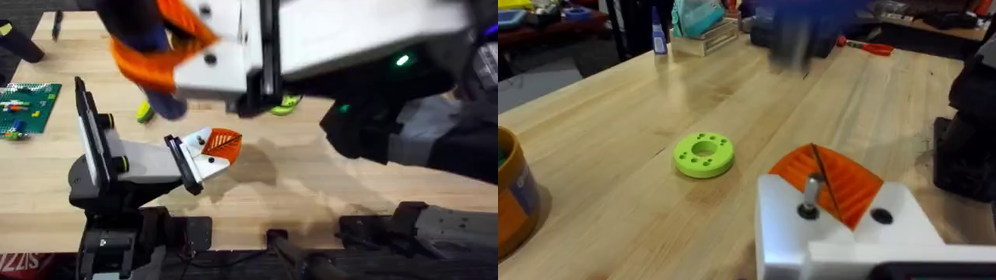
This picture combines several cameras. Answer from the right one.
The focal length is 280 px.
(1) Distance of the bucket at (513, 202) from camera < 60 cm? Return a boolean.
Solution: True
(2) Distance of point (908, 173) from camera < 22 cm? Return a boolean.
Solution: False
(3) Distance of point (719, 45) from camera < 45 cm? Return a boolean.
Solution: False
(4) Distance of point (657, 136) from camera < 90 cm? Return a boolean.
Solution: True
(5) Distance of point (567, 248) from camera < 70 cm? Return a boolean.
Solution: True
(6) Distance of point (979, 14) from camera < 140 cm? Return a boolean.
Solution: False
